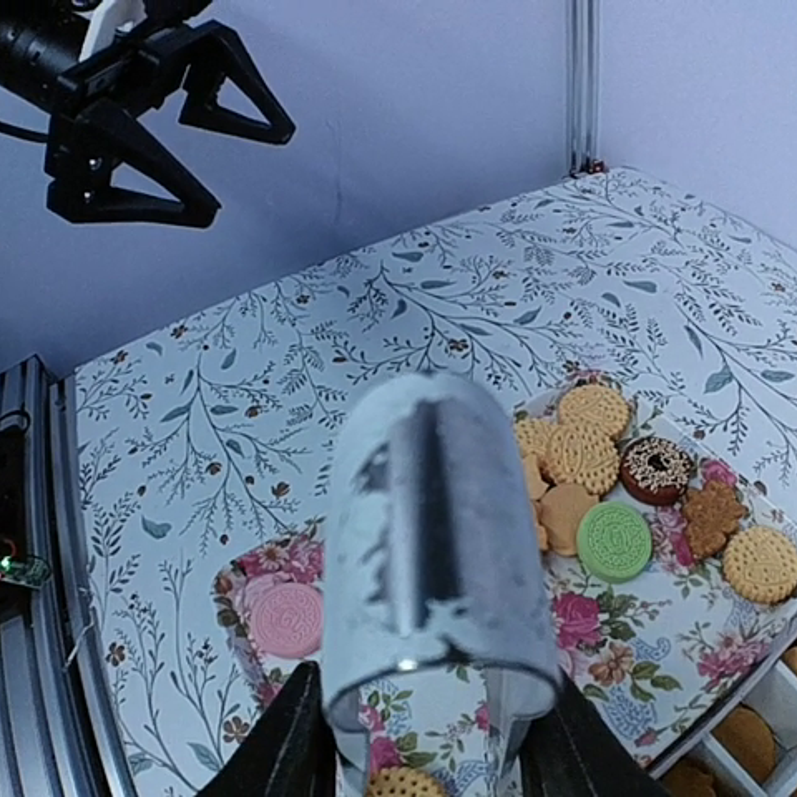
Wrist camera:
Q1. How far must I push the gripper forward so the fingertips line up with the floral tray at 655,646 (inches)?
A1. 4.3

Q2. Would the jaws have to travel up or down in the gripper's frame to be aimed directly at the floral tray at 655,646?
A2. down

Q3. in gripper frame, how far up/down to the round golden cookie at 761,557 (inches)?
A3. 4.2 down

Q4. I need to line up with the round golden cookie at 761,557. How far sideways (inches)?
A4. 7.4 right

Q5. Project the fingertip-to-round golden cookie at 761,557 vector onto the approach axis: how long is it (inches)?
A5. 5.4

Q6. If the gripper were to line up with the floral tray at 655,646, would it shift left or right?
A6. right

